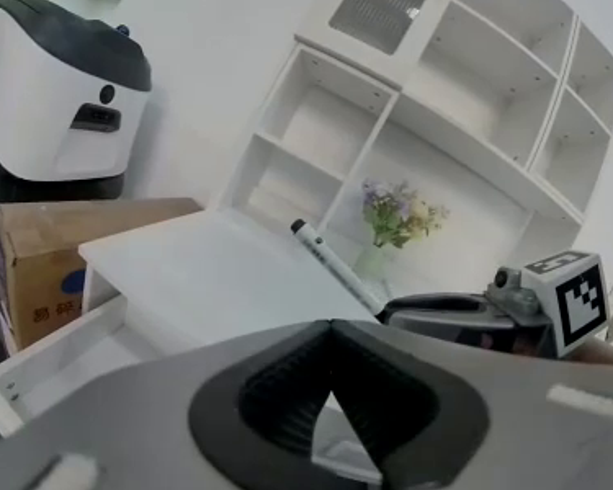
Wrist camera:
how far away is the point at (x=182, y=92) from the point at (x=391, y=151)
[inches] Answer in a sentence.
The straight-line distance between the point at (x=391, y=151) and the point at (x=182, y=92) is 32.5 in.

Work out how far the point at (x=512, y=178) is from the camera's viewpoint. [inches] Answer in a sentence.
The estimated depth of the point at (x=512, y=178) from the camera is 21.9 in.

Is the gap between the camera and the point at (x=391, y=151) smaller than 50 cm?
No.

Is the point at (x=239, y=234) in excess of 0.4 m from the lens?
Yes.

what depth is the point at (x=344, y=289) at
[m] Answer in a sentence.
Looking through the camera, the point at (x=344, y=289) is about 0.649 m away.

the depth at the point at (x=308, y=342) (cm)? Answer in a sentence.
In this image, the depth of the point at (x=308, y=342) is roughly 9.4 cm.

